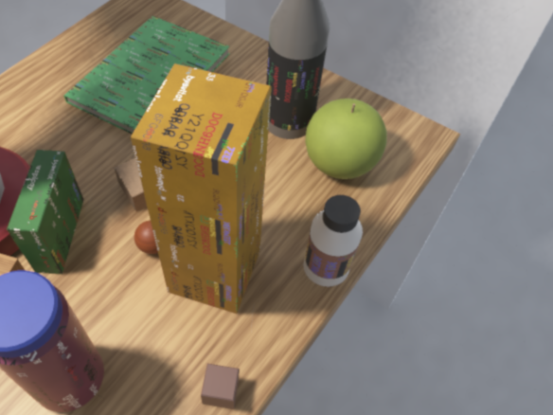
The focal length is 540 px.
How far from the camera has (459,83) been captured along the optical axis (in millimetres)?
856

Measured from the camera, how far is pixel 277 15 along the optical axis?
0.519 m

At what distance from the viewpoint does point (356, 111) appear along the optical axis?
1.790ft

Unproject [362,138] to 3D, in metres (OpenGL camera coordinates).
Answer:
(0.083, 0.067, -0.537)

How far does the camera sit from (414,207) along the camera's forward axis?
1.100 meters

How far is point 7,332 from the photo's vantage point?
1.061 ft

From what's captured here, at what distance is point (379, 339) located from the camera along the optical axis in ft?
4.496

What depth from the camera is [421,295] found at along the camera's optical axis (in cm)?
145.3

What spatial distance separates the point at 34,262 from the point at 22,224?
2.27 inches

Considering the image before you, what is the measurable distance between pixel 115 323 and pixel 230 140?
0.790 ft

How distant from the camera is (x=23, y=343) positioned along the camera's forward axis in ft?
1.051

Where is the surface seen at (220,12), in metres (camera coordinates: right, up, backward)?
(-0.220, 0.753, -2.116)

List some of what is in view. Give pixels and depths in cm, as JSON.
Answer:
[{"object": "block", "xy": [220, 386], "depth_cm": 42.6}, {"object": "bottle", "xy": [333, 241], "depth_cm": 45.8}, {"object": "book", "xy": [142, 71], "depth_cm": 65.9}, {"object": "box", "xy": [46, 212], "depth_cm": 46.0}]

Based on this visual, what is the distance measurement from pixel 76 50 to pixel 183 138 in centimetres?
44.8

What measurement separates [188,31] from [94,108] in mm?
174
